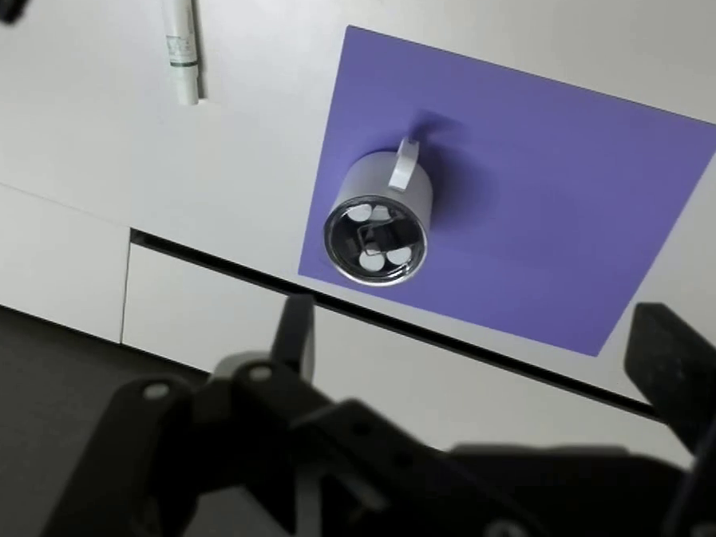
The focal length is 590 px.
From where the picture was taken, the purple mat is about 53.5 cm away.
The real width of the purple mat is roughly 32.6 cm.
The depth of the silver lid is 48.2 cm.
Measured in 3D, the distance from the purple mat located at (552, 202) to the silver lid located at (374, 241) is 17.6 cm.
